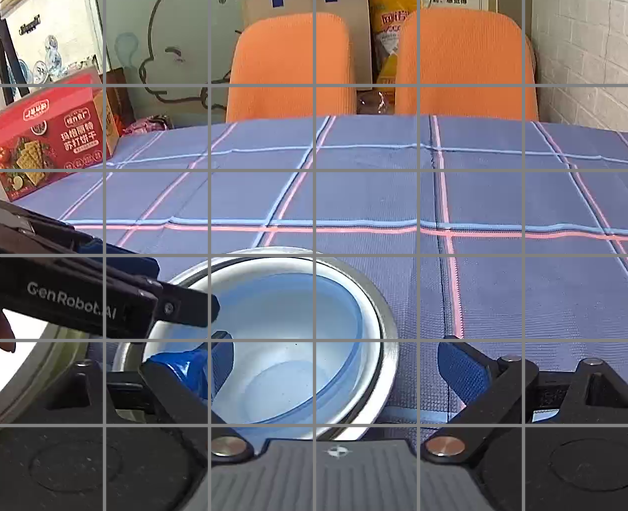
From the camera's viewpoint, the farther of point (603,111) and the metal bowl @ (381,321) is point (603,111).
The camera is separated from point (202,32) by 132.6 centimetres.
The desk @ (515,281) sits 22.9 centimetres from the camera.
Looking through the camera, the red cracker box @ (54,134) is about 47.7 centimetres away.
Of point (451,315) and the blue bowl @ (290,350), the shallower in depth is the blue bowl @ (290,350).
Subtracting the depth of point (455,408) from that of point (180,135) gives 38.9 centimetres.
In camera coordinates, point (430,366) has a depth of 19.2 centimetres.
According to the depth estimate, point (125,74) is 151.0 centimetres from the camera.
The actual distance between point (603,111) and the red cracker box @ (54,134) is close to 108.6 centimetres.
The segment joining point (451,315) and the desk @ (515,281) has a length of 5.7 centimetres.
